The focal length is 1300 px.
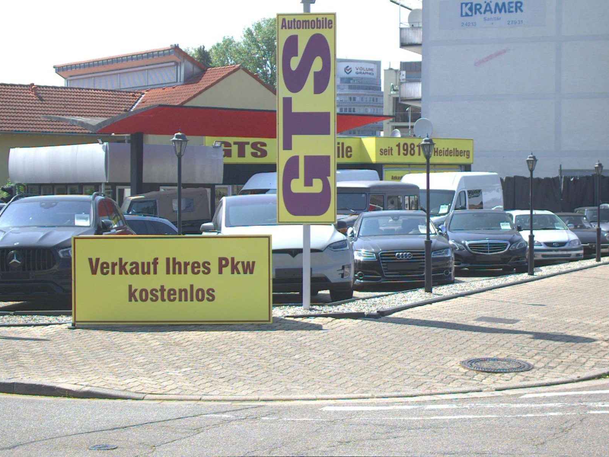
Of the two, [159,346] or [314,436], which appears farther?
[159,346]

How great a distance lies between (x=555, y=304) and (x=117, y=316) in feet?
20.7

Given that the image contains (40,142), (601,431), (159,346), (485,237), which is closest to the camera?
(601,431)

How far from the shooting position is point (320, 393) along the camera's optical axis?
11.9m

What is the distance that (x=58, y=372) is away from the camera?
12581mm

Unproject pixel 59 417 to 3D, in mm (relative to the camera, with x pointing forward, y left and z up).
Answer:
(10120, 1903, -1455)

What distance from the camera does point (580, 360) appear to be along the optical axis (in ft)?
43.4

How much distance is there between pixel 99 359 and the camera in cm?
1353

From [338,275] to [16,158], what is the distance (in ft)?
124

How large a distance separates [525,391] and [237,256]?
4.69 metres

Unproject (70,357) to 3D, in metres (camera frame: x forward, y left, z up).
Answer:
(13.58, 2.44, -1.33)

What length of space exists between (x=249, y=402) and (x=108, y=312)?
14.8 ft

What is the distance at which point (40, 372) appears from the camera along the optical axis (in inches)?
497

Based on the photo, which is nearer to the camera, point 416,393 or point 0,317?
point 416,393

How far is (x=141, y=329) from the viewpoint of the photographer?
1539 centimetres

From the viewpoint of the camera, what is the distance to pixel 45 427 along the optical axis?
32.0ft

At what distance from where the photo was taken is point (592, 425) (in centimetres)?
961

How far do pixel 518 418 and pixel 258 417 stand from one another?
2051 millimetres

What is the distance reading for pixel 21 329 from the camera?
15.7m

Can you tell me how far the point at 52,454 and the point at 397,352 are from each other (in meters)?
5.73

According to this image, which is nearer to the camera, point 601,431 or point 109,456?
point 109,456

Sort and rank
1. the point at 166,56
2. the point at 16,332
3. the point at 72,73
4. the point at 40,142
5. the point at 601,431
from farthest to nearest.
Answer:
1. the point at 72,73
2. the point at 166,56
3. the point at 40,142
4. the point at 16,332
5. the point at 601,431

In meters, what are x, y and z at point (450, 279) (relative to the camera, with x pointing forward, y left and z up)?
(22.96, -2.56, -0.89)
